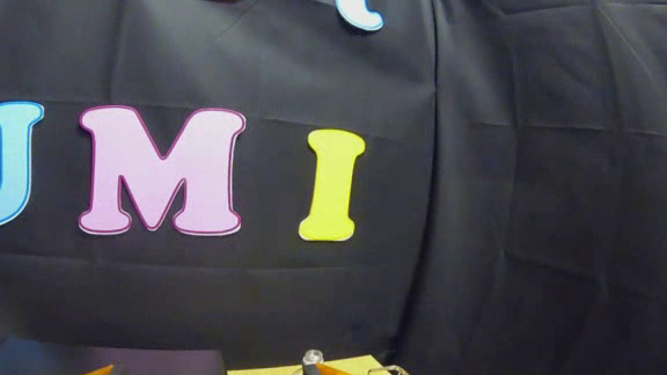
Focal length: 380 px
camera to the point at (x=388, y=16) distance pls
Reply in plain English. The depth is 42.5 inches.
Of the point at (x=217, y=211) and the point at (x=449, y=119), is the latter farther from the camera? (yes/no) yes
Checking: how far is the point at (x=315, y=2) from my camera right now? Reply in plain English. 37.7 inches from the camera.
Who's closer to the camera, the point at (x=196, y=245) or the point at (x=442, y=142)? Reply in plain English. The point at (x=196, y=245) is nearer.
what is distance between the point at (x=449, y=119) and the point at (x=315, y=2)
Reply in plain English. Somewhere around 21.5 inches.
